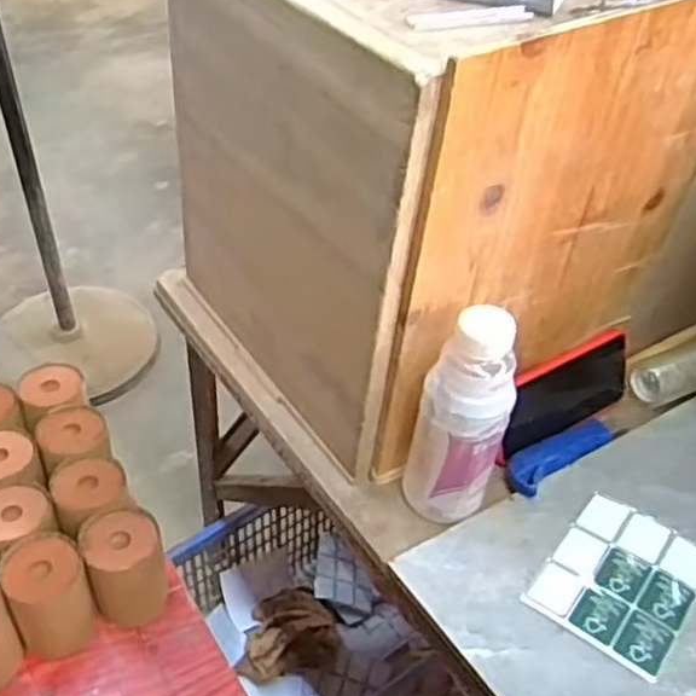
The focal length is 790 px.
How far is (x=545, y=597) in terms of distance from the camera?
0.624 m

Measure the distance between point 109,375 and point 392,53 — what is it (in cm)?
141.2

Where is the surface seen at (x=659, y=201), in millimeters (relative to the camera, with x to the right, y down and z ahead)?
(244, -116, 677)

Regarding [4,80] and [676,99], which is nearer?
[676,99]

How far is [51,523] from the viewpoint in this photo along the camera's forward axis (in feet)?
2.669

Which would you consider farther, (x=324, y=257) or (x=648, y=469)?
(x=648, y=469)

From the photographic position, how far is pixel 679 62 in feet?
1.890

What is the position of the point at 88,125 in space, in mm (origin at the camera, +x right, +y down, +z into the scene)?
(-833, -715, 2491)

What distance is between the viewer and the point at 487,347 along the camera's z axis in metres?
0.576

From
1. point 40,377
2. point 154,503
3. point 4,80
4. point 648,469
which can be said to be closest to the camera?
point 648,469

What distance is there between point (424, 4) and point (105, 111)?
2.209 metres

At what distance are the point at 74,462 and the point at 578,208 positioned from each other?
0.581m

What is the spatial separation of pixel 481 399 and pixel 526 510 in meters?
0.152

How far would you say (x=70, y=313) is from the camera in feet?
5.561

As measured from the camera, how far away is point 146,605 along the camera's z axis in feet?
2.603

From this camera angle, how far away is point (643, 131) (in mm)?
600

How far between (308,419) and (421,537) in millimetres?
149

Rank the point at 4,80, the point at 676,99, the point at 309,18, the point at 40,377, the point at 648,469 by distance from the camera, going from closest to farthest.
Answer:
the point at 309,18 → the point at 676,99 → the point at 648,469 → the point at 40,377 → the point at 4,80

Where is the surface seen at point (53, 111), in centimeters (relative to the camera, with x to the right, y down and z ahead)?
(-97.0, -77.9, 254.7)

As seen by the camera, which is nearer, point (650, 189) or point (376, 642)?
point (650, 189)

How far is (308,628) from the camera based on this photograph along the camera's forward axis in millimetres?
1184

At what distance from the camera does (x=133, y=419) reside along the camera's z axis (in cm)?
165.7

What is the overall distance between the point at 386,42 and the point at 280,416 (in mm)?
372
